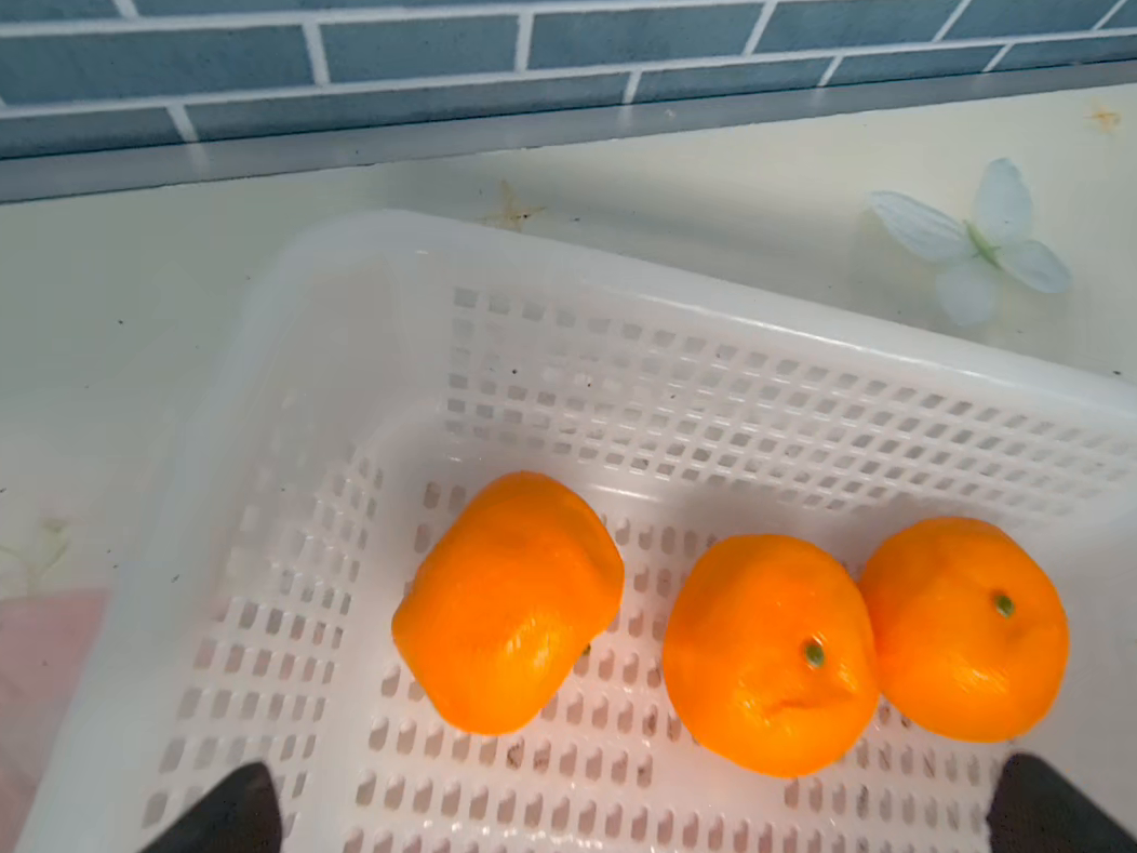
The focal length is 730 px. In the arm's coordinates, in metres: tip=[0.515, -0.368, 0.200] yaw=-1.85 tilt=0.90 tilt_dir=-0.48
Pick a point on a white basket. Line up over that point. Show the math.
White basket: at (439, 357)
Spot straight below the gripper: (528, 726)
Gap right in the image ≈ -0.037 m
Gap up in the image ≈ 0.106 m
Image right, in the arm's axes = (cos(yaw), sin(yaw)) = (cos(-1.85), sin(-1.85)) = (-0.276, -0.961)
Image up, in the arm's axes = (-sin(yaw), cos(yaw)) = (0.961, -0.276)
Move = gap right × image right + gap up × image up = -0.037 × (-0.276, -0.961) + 0.106 × (0.961, -0.276) = (0.112, 0.006) m
Goal = tip + move = (0.515, -0.368) + (0.112, 0.006) = (0.627, -0.362) m
Length of the move = √(0.112² + 0.006²) = 0.112 m
Lined up before the move (within 0.02 m)? 0.112 ≥ 0.02, so no
